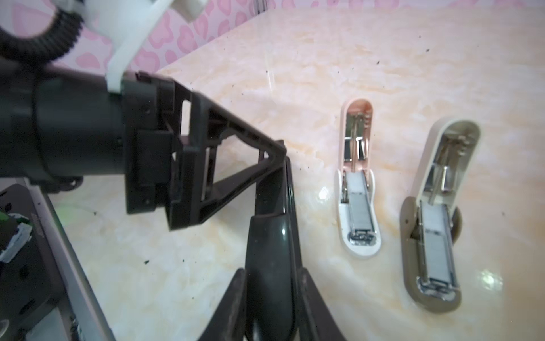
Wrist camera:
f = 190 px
Camera-to-pink stapler located at (357,191) range?
=> around 0.153 m
Please tell me the depth of the grey stapler located at (433,236) as seen from the camera.
=> around 0.124 m
depth of the spot at pixel (260,108)
=> around 0.280 m
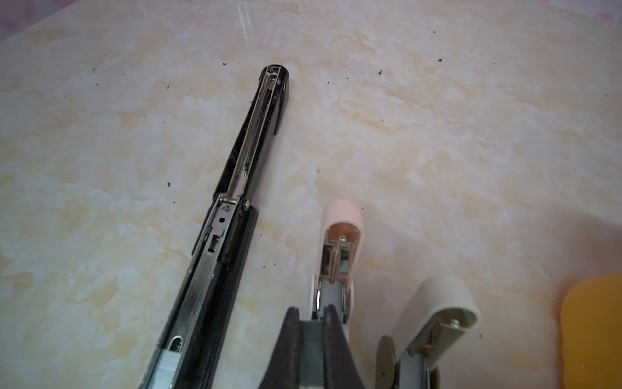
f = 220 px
Camera-to-beige stapler located at (437,313) range?
=> around 0.095 m
Please tell me the depth of the spot at pixel (395,330) as seen from the camera.
=> around 0.129 m
depth of the loaded strip located at (166,367)
=> around 0.115 m
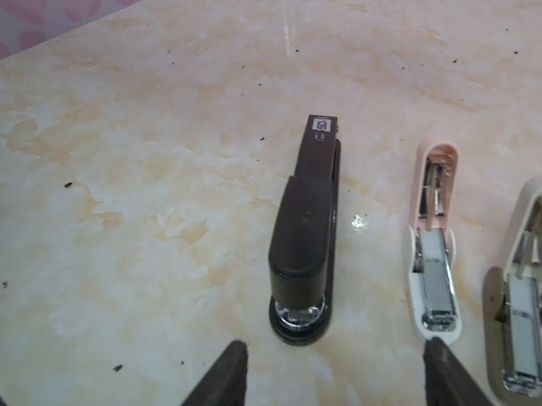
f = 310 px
Camera-to-spot at pixel (143,27) range?
=> around 0.426 m
Please tell me the depth of the grey stapler located at (523,309) as seen from the camera.
=> around 0.152 m
depth of the pink stapler located at (433,237)
=> around 0.183 m
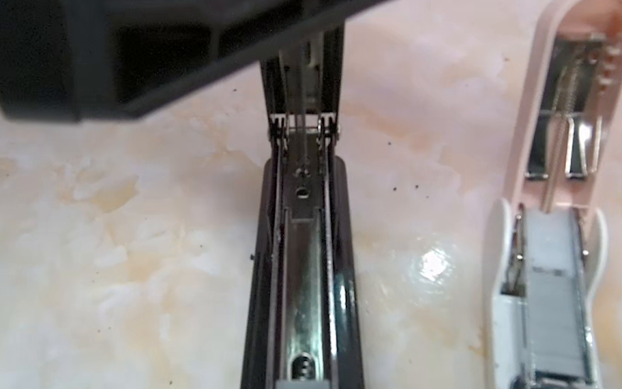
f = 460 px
Camera-to-spot at pixel (79,231) range?
=> around 0.179 m
Please tell me the depth of the spot at pixel (616,225) as seen from the camera.
=> around 0.160 m
depth of the spot at pixel (531,271)
=> around 0.131 m
